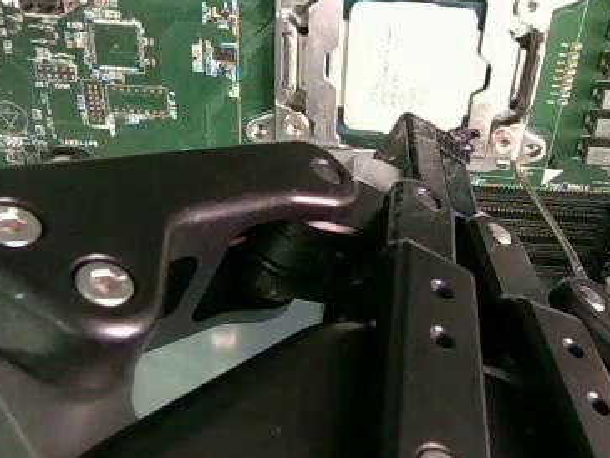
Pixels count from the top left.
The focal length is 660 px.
Q1. Guess how far the spot at [147, 167] is from the lens. Measure in mm. Leave out the unit.
A1. 93

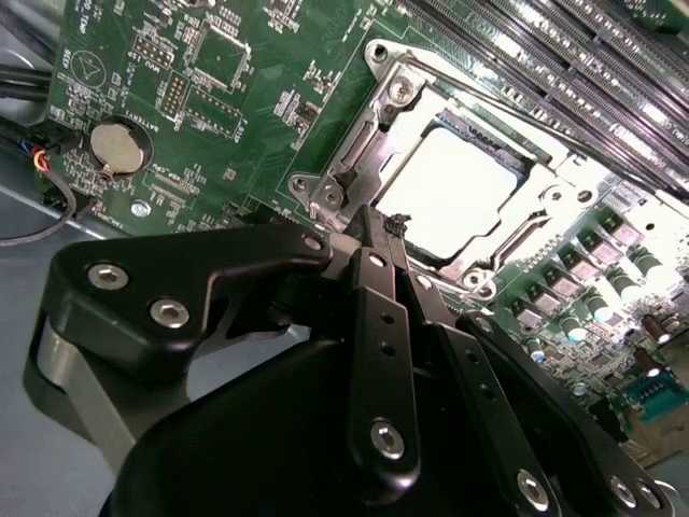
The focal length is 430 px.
Q2. Guess how far the spot at [354, 52] is from the lens. Measure in mm. Leave out the unit.
A2. 140

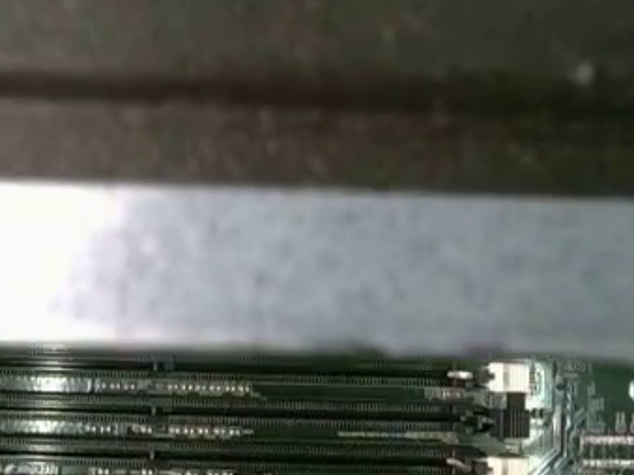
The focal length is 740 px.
Q3. Guess how far the spot at [60, 474] is from the lens. Measure in mm. Leave out the unit.
A3. 167

